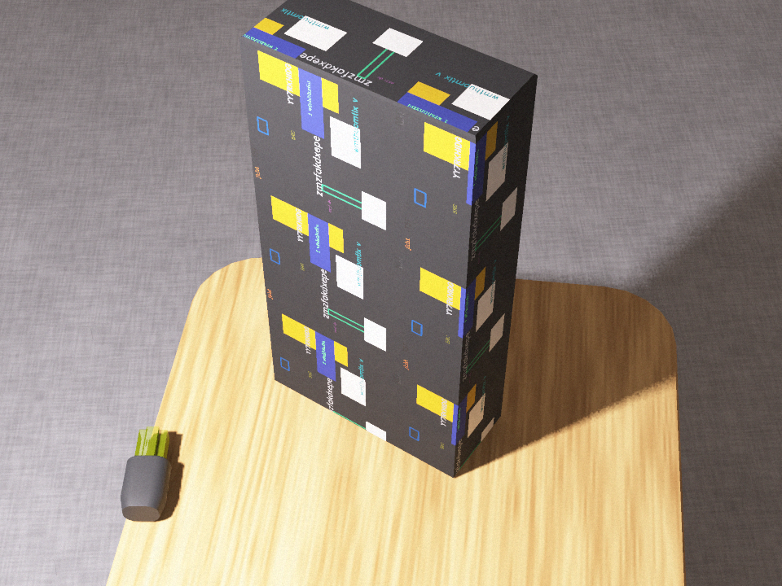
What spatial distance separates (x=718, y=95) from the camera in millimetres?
1012

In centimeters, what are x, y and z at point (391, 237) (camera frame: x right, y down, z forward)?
(0.0, -1.9, 44.1)

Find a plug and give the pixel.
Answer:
(147,477)

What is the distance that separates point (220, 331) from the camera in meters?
0.573

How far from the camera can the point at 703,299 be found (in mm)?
864

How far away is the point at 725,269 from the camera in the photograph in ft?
2.899

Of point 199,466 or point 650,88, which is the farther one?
point 650,88

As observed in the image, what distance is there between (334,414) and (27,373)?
349 mm

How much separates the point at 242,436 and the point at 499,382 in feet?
0.360

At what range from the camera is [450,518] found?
50.7cm

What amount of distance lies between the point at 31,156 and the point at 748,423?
21.68 inches

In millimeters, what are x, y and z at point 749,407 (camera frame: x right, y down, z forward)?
(225, 72, 803)

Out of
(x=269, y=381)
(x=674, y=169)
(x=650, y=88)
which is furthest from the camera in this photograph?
(x=650, y=88)

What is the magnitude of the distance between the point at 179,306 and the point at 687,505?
0.353 metres

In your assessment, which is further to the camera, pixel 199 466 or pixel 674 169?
pixel 674 169

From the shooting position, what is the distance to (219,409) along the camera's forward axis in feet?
1.782

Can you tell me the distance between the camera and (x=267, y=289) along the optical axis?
50.9cm

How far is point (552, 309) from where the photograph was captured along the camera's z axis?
58.2 cm
